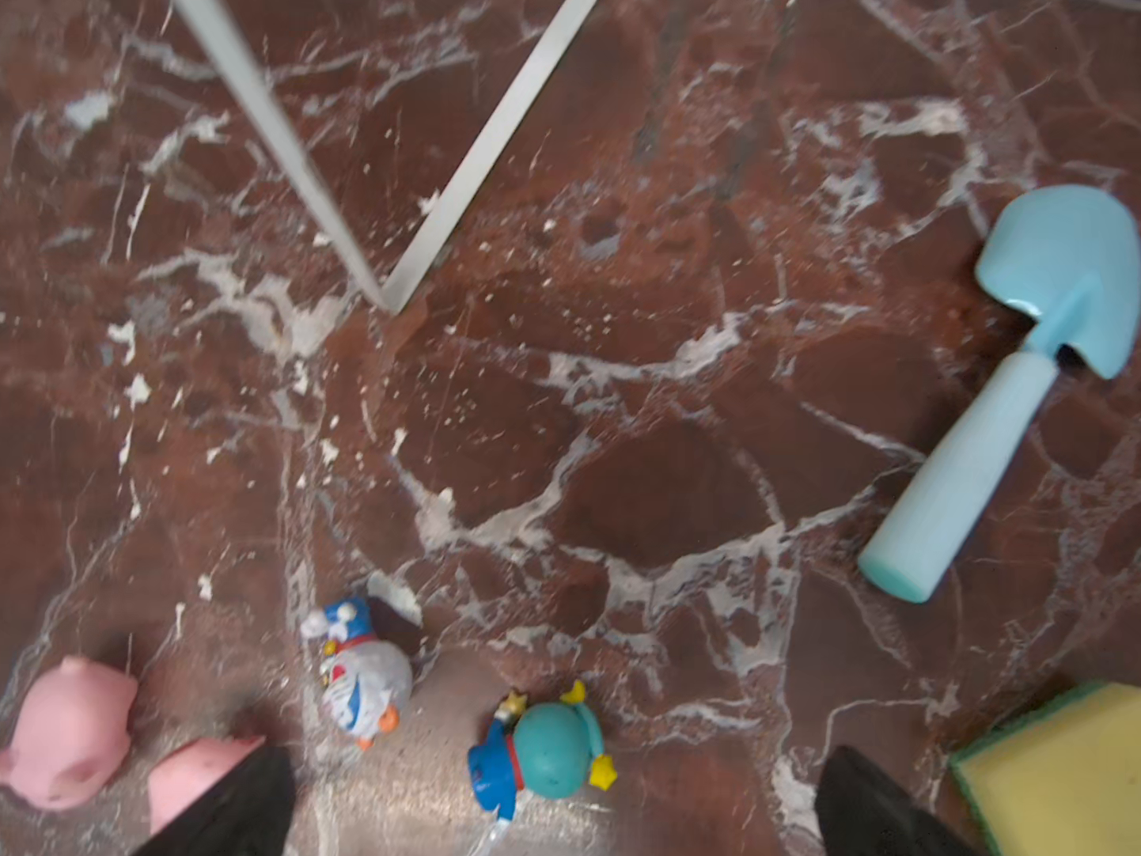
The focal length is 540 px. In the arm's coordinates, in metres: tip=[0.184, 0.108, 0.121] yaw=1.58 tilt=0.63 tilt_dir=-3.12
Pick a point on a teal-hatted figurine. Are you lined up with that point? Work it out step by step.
Teal-hatted figurine: pixel (552, 751)
Spot straight below the gripper: (546, 653)
Gap right in the picture ≈ 0.002 m
Gap up in the picture ≈ -0.026 m
Picture right, in the arm's axes = (cos(yaw), sin(yaw)) = (cos(1.58), sin(1.58)) = (-0.009, 1.000)
Picture up, in the arm's axes = (-sin(yaw), cos(yaw)) = (-1.000, -0.009)
Move = gap right × picture right + gap up × picture up = 0.002 × (-0.009, 1.000) + (-0.026) × (-1.000, -0.009) = (0.026, 0.002) m
Goal = tip + move = (0.184, 0.108) + (0.026, 0.002) = (0.210, 0.110) m
Distance to move = √(0.026² + 0.002²) = 0.026 m
Lined up (within 0.02 m)? 0.026 ≥ 0.02, so no
